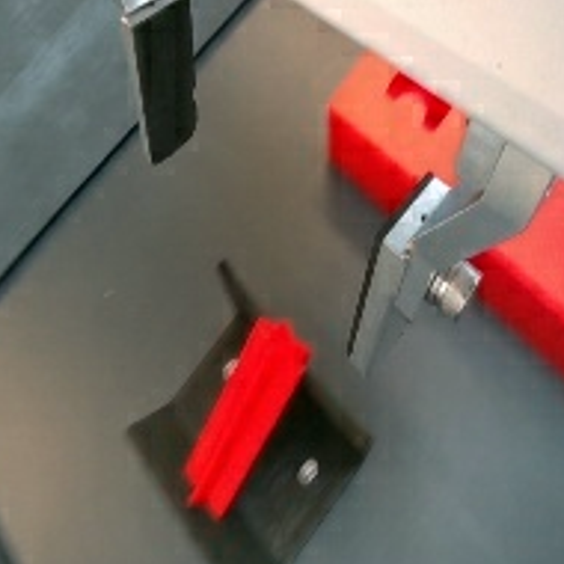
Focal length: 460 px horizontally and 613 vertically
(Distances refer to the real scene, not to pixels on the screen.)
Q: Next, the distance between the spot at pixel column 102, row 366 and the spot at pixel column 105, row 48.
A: Between the spot at pixel column 102, row 366 and the spot at pixel column 105, row 48, the distance is 20.2 cm.
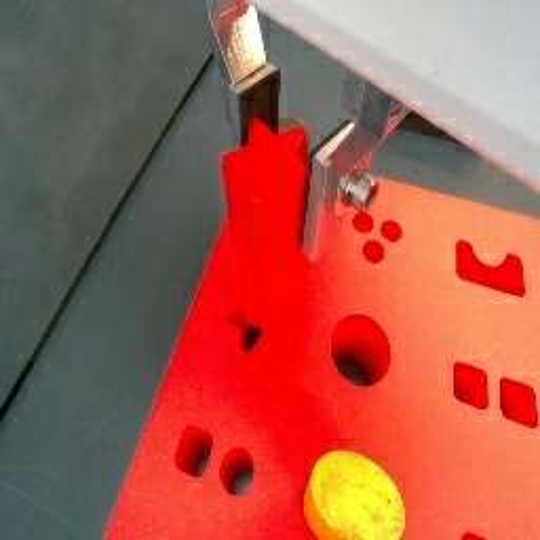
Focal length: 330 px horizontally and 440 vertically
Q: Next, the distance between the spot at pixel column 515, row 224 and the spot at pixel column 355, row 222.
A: Between the spot at pixel column 515, row 224 and the spot at pixel column 355, row 222, the distance is 11.2 cm.
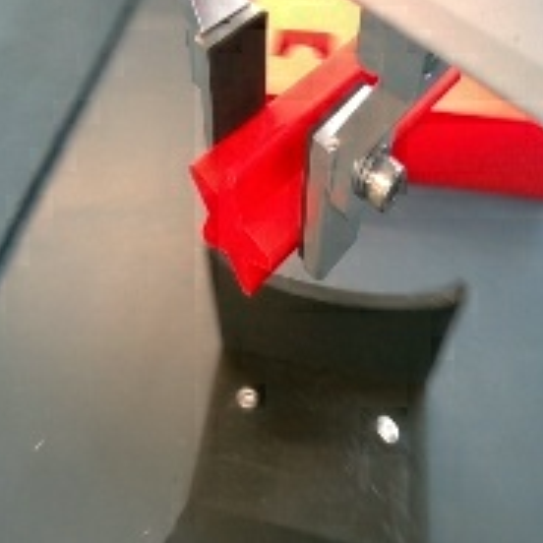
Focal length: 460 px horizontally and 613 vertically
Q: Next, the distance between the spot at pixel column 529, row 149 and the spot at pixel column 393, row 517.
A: Between the spot at pixel column 529, row 149 and the spot at pixel column 393, row 517, the distance is 20.0 cm.
